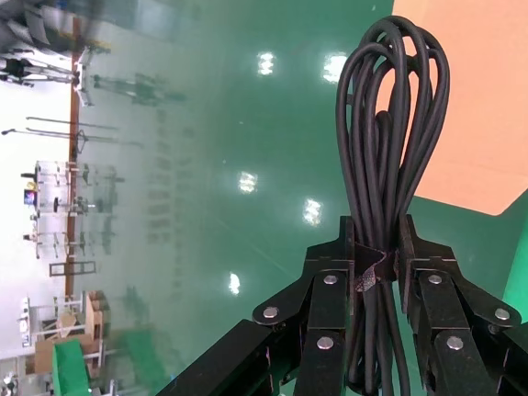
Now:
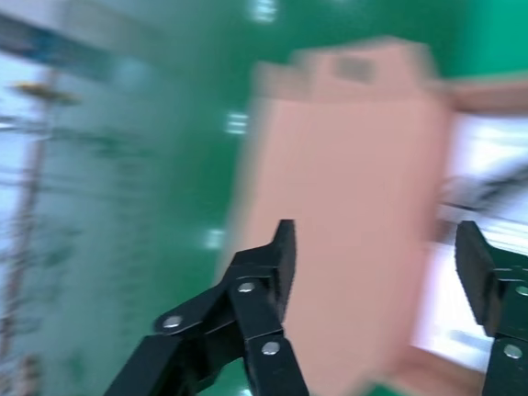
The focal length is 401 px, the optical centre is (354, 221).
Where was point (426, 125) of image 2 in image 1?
out of view
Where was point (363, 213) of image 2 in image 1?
[477, 68]
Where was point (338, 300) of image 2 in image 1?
[454, 148]
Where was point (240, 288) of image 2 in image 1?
on the gripper
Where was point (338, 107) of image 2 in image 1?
out of view
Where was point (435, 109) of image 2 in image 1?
out of view
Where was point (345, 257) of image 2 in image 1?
[460, 110]
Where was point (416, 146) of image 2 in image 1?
out of view
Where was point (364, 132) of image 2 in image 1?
out of view
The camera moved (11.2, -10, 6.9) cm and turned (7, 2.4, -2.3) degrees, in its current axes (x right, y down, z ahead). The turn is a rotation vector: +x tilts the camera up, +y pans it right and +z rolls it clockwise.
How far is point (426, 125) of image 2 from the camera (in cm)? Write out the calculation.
Match in image 1: out of view, so can't triangulate
Depth ≈ 35.2 cm
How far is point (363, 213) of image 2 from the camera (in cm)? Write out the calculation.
Match in image 1: (477, 68)
Lens distortion: small
With the camera's turn undone = (477, 68) rotated by (-7, -2.4, 2.3) degrees = (459, 128)
Parallax in x = 459 − 363 = 96 px
Pixels from centre = 459 − 354 = 105 px
Depth = (focal length × move right − pixels from centre × move ahead) / parallax = (401 × 11.2 − 105 × 6.9) / 96 = (4491.2 − 724.5) / 96 = 3766.7 / 96 = 39.2 cm
